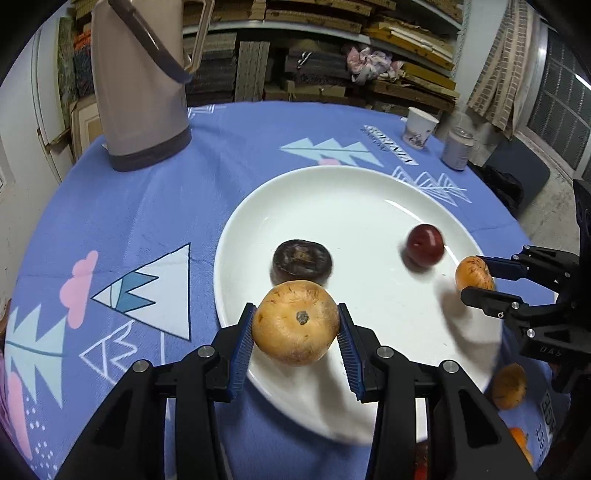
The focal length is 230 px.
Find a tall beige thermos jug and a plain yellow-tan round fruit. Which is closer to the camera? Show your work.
Tall beige thermos jug: pixel (154, 134), depth ≈ 25.1 cm
Plain yellow-tan round fruit: pixel (296, 324), depth ≈ 9.9 cm
Compare the depths: 9.9 < 25.1
Answer: plain yellow-tan round fruit
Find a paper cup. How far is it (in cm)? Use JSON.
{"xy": [421, 124], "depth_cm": 37.2}
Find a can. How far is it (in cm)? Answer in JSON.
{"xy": [456, 154], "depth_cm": 36.5}
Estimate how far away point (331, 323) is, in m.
0.105
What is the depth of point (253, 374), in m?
0.103
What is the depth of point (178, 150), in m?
0.300
